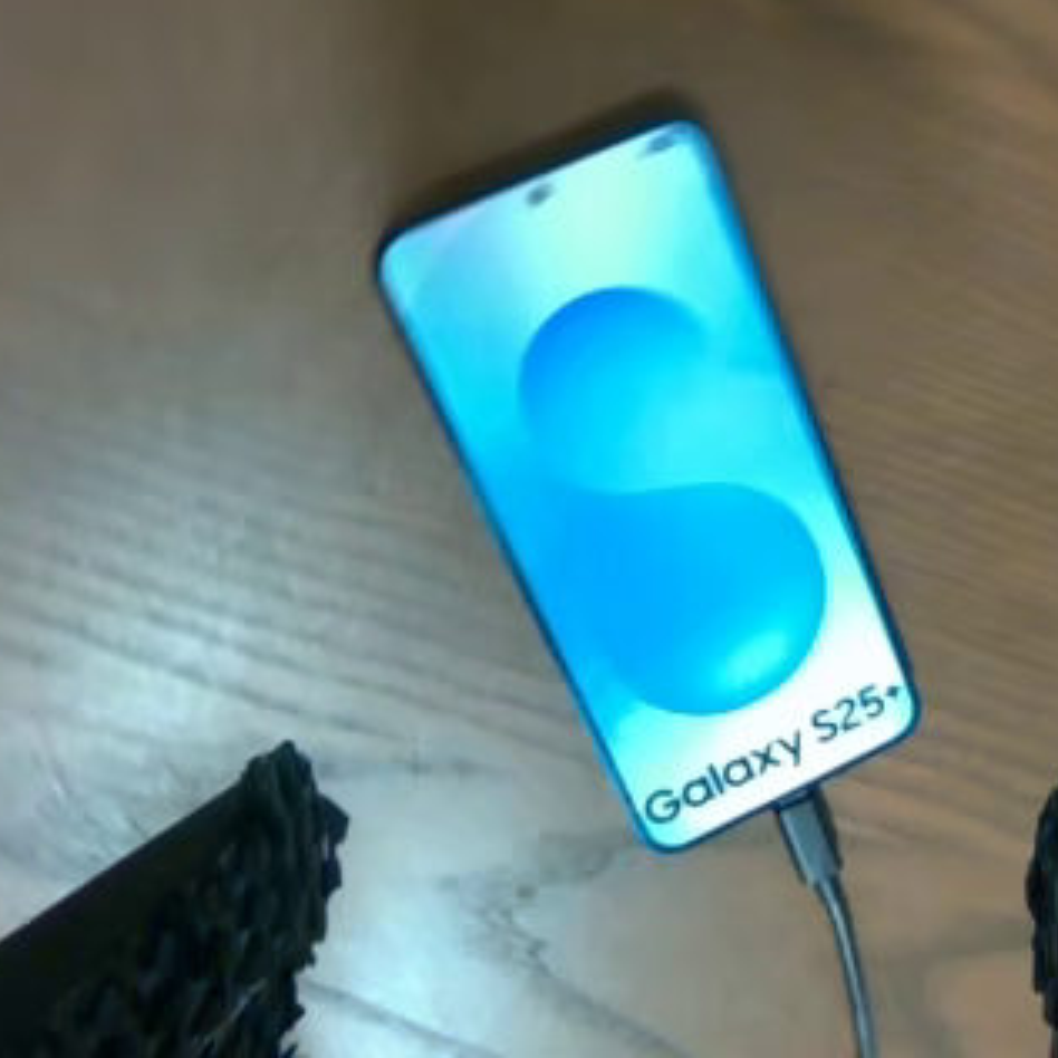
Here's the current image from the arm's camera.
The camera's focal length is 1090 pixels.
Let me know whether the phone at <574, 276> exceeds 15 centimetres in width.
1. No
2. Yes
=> 1.
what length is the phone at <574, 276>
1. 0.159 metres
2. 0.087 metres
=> 1.
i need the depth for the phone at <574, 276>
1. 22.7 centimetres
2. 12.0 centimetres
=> 1.
